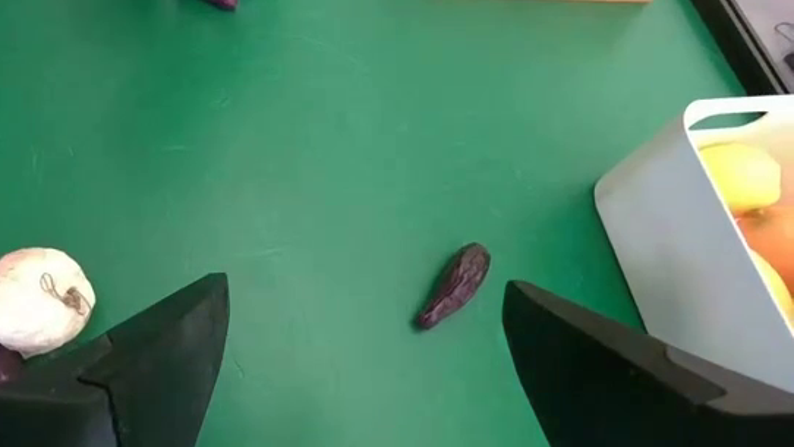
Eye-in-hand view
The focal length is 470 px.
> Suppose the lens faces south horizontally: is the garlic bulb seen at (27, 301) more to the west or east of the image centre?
east
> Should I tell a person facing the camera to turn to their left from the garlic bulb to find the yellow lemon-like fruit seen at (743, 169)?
yes
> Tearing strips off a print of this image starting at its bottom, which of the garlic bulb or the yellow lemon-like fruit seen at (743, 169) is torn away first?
the garlic bulb
